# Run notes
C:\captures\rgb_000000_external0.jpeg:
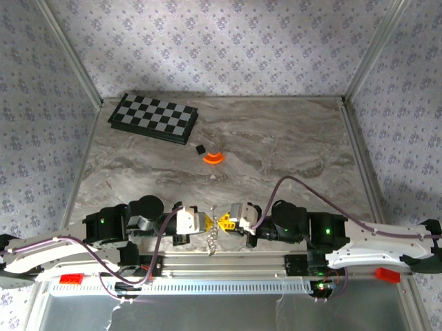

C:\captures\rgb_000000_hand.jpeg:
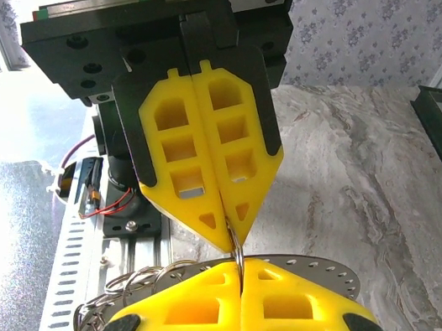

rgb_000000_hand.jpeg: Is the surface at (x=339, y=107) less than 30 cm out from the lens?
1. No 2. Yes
1

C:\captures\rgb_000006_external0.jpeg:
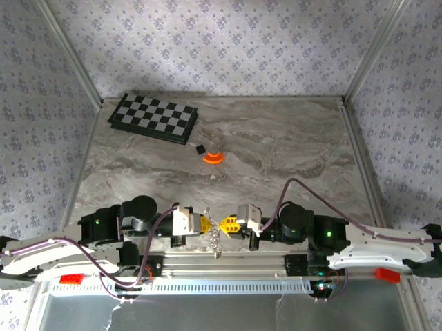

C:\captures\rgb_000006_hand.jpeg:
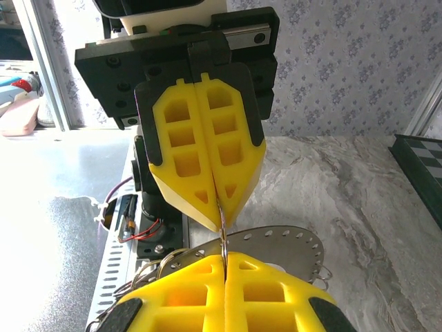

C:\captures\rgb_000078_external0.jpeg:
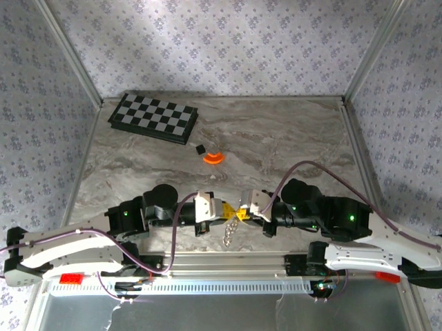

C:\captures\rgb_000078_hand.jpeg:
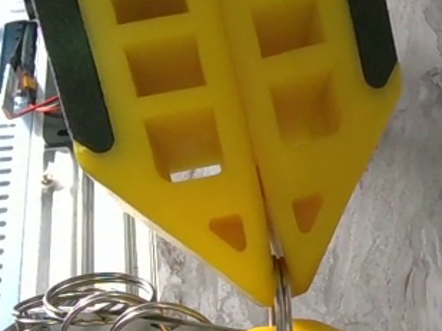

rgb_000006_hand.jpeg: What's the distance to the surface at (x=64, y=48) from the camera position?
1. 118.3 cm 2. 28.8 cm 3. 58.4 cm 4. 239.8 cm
3

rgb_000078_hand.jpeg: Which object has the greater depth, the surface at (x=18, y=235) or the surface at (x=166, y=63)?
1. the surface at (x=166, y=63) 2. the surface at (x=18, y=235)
2

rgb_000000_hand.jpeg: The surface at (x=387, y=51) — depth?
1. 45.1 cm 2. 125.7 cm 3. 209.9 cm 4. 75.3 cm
4

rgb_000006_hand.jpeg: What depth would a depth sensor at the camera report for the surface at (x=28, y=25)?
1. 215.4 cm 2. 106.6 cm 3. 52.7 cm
3

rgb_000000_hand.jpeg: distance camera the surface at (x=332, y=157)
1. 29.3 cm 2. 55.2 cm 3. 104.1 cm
2

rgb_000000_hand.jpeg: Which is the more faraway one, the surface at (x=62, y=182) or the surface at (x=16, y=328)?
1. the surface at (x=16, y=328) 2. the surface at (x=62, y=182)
2

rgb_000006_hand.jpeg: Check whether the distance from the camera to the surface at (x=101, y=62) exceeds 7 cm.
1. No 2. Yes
2

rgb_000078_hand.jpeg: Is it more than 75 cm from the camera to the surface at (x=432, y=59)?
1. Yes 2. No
2

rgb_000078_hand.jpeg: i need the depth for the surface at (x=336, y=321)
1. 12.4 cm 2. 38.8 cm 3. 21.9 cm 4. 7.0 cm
2

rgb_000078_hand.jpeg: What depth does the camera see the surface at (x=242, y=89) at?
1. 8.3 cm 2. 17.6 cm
1

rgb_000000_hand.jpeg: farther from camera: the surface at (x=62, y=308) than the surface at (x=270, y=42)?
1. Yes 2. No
1

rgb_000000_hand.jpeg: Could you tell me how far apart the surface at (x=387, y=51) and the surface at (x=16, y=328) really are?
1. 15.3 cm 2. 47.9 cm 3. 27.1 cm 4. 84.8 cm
4

